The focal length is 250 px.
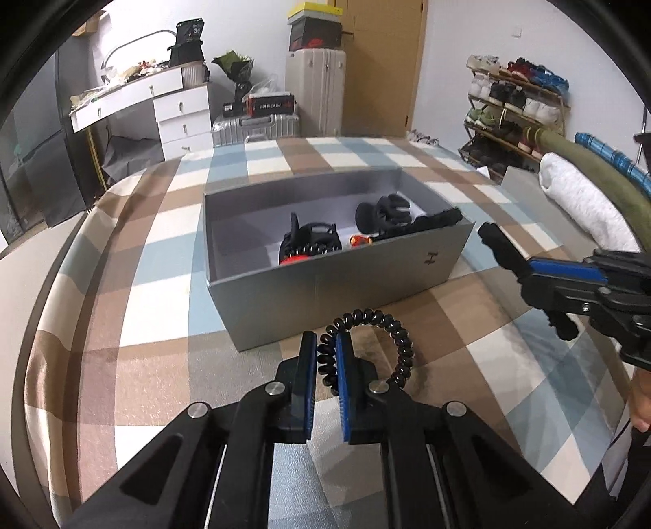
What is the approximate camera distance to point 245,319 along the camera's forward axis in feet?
0.427

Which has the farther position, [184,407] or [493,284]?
[493,284]

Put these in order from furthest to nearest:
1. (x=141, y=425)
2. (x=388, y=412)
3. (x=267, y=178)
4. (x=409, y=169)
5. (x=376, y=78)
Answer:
(x=376, y=78) → (x=409, y=169) → (x=267, y=178) → (x=141, y=425) → (x=388, y=412)

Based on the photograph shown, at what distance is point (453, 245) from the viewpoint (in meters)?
0.166

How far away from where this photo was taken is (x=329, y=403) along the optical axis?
132 mm

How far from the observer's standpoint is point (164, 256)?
20.6 centimetres

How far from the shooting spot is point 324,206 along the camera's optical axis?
0.691ft

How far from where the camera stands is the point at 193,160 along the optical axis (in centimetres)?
38.2

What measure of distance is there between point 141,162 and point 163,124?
30.4 centimetres

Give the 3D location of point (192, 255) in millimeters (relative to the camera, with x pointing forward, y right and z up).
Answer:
(208, -123, 21)

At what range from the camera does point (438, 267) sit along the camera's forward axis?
0.178 m

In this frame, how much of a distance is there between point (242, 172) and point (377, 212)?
22.9cm

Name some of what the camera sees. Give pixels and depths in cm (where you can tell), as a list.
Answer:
- shoe rack (517, 110)
- hair clip (499, 244): 11.0 cm
- rolled white towel (578, 200)
- black spiral hair tie (379, 338)
- open grey box (326, 281): 13.5 cm

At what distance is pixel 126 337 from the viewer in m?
0.143

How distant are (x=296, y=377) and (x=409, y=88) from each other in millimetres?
2504

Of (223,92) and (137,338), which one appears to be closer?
(137,338)

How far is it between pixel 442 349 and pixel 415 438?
0.391 feet

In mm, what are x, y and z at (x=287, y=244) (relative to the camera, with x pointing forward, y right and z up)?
(181, -27, 25)
